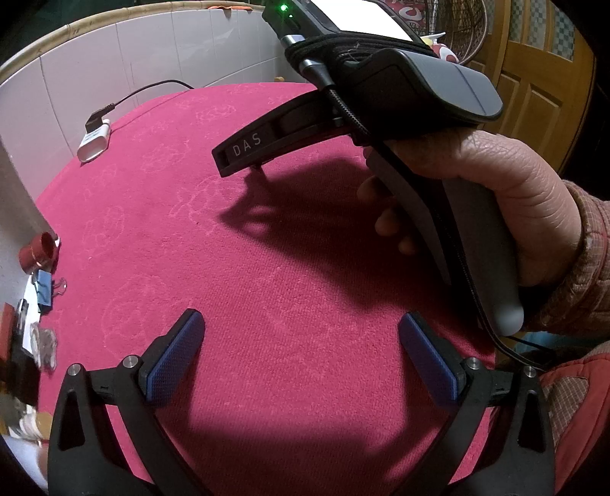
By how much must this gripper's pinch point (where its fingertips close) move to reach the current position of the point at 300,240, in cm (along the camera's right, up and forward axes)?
(-0.1, 4.0, 1.0)

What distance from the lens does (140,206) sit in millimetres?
161

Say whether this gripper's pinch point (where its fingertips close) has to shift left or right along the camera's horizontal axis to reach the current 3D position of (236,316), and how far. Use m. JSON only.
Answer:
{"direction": "left", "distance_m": 0.033}

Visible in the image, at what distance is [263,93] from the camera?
0.316m

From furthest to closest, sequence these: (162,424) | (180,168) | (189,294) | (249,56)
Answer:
(249,56) > (180,168) > (189,294) > (162,424)

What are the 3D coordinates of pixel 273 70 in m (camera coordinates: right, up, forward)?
(-0.160, 0.995, 1.026)

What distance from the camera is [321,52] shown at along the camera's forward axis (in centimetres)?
7.2

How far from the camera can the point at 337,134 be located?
0.298 ft

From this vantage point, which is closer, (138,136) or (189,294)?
(189,294)

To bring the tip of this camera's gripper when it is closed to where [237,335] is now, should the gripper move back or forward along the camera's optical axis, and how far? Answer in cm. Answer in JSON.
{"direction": "back", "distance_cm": 2.5}

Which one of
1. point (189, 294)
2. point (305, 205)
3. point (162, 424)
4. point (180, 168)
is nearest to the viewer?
point (162, 424)

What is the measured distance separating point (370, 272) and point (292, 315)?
5.0cm

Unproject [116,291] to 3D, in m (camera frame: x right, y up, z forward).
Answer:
(-0.120, -0.027, 0.115)

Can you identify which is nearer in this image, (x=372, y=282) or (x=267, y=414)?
(x=267, y=414)

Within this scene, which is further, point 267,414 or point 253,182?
point 253,182

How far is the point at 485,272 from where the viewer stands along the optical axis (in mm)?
80

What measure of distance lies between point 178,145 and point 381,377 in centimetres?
27.8

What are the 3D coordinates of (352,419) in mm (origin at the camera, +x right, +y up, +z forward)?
(22, -75, 82)

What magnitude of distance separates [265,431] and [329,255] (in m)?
0.099

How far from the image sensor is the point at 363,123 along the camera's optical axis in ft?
0.245

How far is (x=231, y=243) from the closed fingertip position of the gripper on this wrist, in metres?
0.058

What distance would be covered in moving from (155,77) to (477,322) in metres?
0.713

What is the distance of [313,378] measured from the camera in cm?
9.4

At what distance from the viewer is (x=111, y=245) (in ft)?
0.449

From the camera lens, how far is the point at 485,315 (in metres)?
0.086

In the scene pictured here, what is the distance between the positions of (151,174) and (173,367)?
7.56 inches

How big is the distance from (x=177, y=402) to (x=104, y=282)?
0.322 feet
